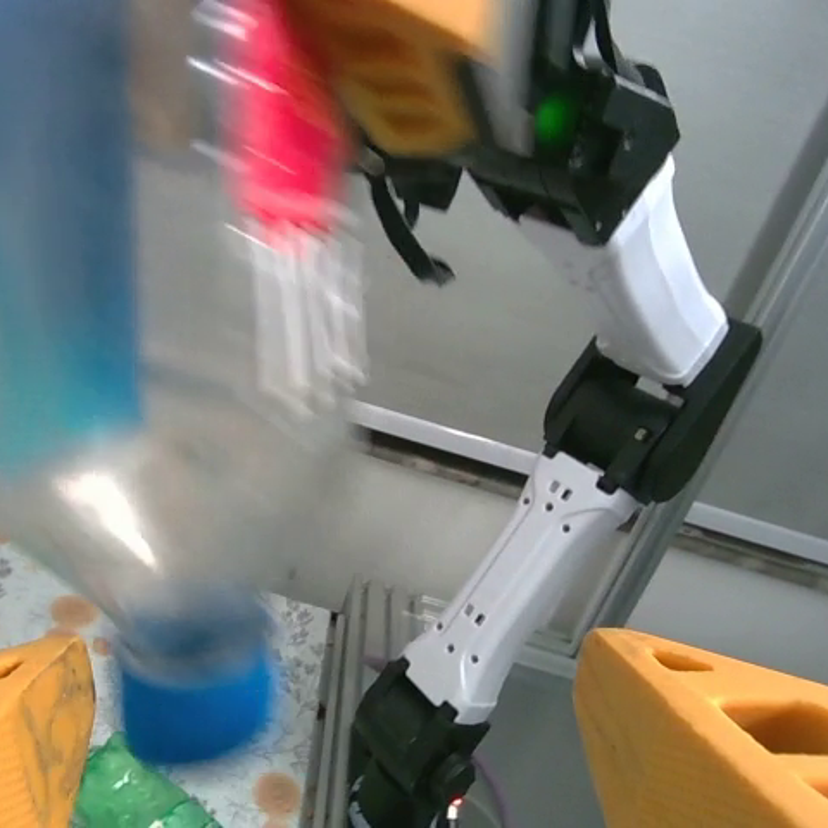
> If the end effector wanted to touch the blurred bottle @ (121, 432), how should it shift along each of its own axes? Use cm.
left by 3.2 cm; up by 2.6 cm; forward by 2.0 cm
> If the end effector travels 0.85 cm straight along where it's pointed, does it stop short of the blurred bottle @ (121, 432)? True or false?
true
